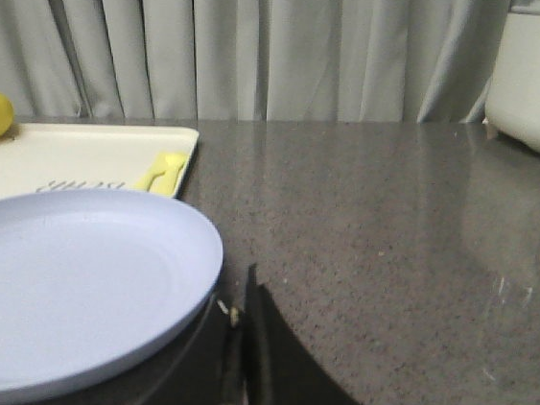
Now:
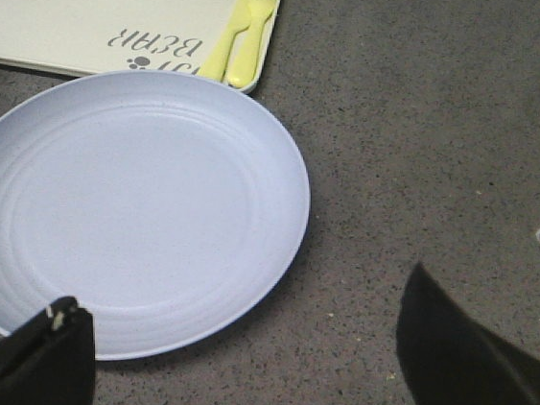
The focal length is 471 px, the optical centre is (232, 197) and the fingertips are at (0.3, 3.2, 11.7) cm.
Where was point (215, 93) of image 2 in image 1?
[135, 201]
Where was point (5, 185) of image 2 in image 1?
out of view
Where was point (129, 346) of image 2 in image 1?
[23, 397]
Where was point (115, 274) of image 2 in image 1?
[24, 346]
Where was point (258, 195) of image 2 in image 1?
[178, 269]
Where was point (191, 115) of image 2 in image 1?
[112, 221]
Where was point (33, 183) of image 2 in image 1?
out of view
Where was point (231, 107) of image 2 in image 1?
[151, 210]
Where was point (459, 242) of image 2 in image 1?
[372, 287]
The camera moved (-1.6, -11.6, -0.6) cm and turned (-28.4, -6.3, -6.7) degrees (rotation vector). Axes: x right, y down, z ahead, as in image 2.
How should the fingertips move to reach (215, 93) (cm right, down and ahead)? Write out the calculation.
Same point in image 1: (135, 201)
Lens distortion: small
Corrected for the turn = (135, 201) rotated by (28.4, 6.3, 6.7) degrees = (195, -60)
Shift in y = -60 - 93 = -153 px
Pixels from centre = -60 - 197 = -257 px
Depth = (focal length * move down - pixels from centre * move ahead) / shift = (471 * (-11.6) - (-257) * (-0.6)) / (-153) = (-5463.6 - 154.2) / (-153) = -5617.8 / (-153) = 36.7 cm
Right of the camera = (x - centre x) * depth / focal length = (215 - 232) * 36.7 / 471 = -1.3 cm
Down from the camera = (y - centre y) * depth / focal length = (93 - 197) * 36.7 / 471 = -8.1 cm
Offset = (right, down, depth) - fingertips = (-1.3, -8.1, 36.7) - (0.3, 3.2, 11.7) = (-1.6, -11.3, 25.0) cm
If I closed now, would that point be between the fingertips? no
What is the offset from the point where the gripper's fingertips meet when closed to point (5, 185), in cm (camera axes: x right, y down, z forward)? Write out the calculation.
Same point in image 1: out of view, so can't triangulate
Estimated depth ~ 32.1 cm
Right of the camera = (x - centre x) * depth / focal length = (5 - 232) * 32.1 / 471 = -15.5 cm
Down from the camera = (y - centre y) * depth / focal length = (185 - 197) * 32.1 / 471 = -0.8 cm
Offset = (right, down, depth) - fingertips = (-15.5, -0.8, 32.1) - (0.3, 3.2, 11.7) = (-15.8, -4.0, 20.4) cm
If I closed now, would that point be between the fingertips? no
